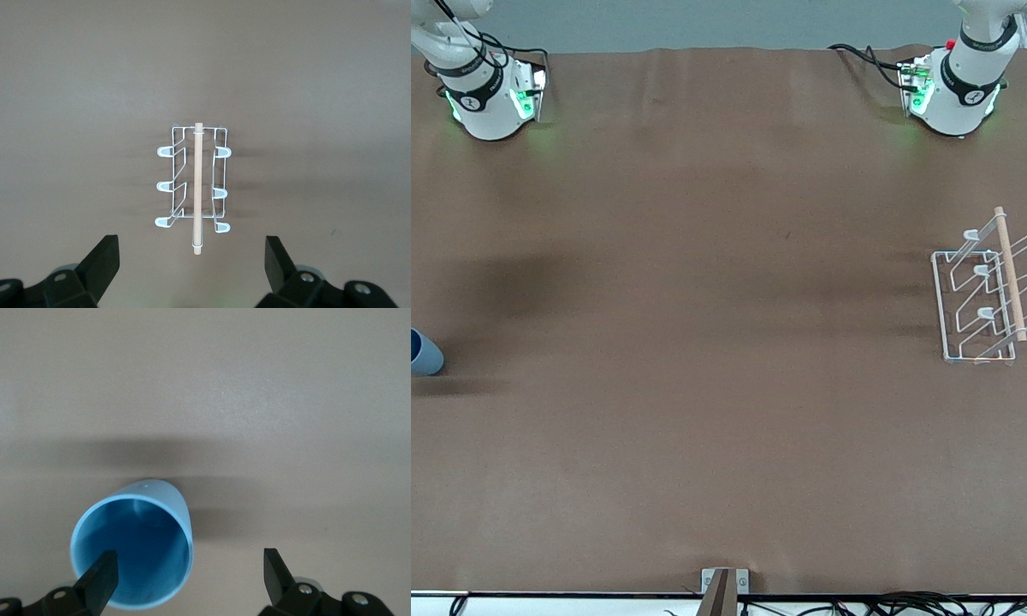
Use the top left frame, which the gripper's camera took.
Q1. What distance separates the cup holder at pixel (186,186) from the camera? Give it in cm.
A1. 63.0cm.

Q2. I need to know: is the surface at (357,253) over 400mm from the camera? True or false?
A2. True.

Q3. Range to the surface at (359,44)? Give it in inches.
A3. 23.3in.

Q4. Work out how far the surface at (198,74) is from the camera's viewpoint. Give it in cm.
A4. 59.6cm.

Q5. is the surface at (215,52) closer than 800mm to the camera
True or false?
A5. True.

